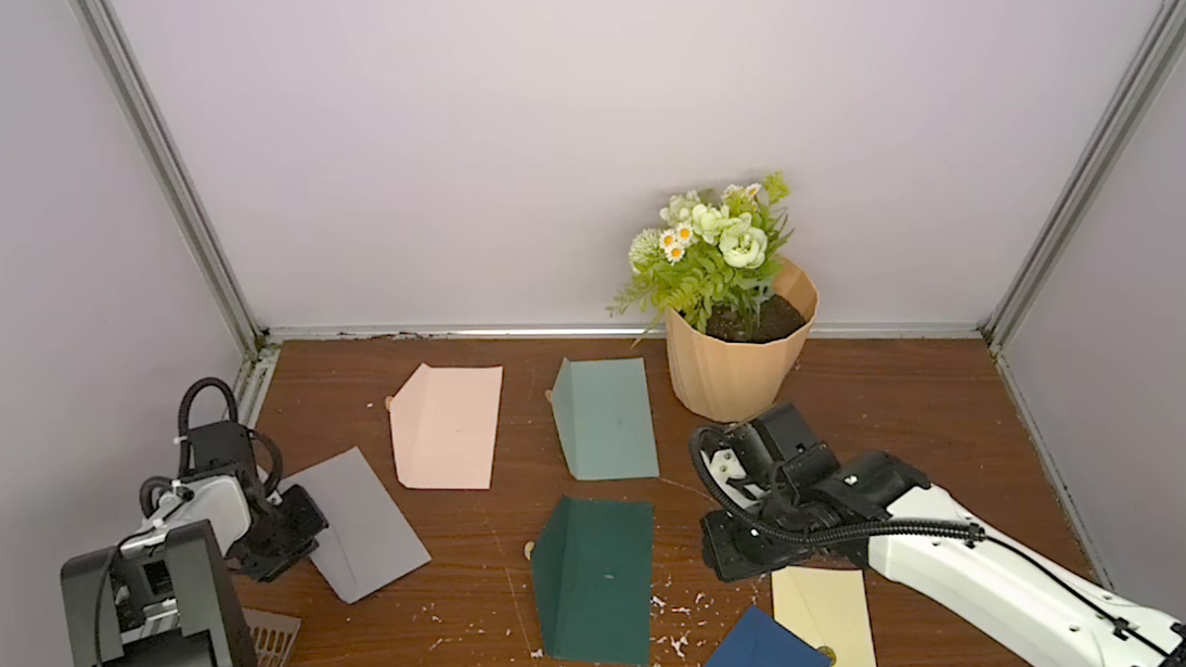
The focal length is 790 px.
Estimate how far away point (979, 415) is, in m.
1.143
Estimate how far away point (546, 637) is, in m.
0.917
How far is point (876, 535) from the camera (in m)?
0.559
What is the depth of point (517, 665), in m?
0.905
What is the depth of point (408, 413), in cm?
113.2
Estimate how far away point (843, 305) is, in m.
1.215
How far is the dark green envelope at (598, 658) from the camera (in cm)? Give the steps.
Endpoints: (543, 652), (652, 665)
Real size ≈ 12.7 cm
Size in pixels = √((652 - 543)² + (665 - 652)²) = 110 px
Distance from the camera = focal length × real size / size in pixels = 790 × 12.7 / 110 = 91.2 cm
